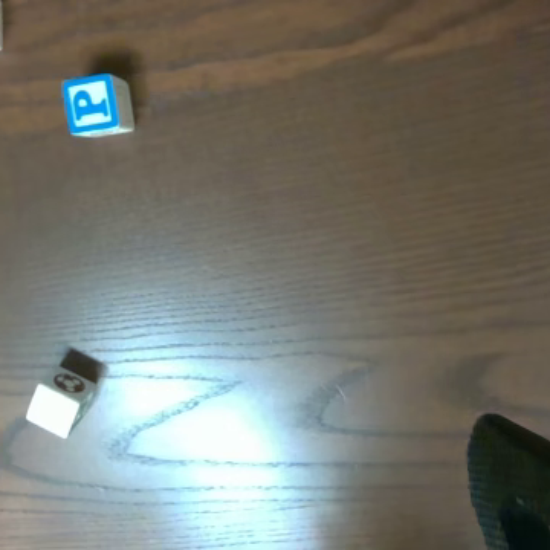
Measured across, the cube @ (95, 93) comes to 4 cm.
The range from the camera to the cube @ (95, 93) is 27 cm.
